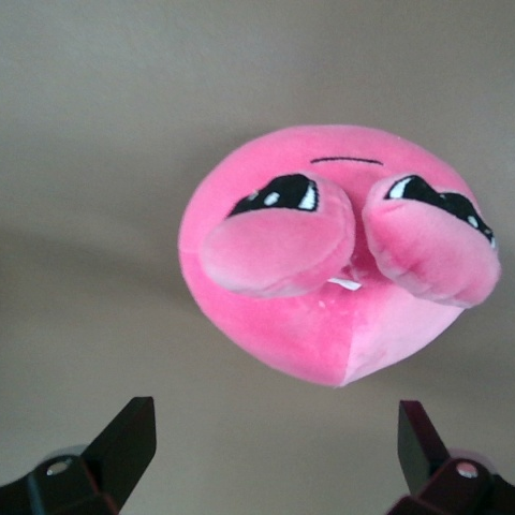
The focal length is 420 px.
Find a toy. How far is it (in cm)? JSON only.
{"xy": [327, 268], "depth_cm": 13.9}
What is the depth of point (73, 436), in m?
0.38
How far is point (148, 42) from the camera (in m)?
0.30
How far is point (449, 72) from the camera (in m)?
0.30
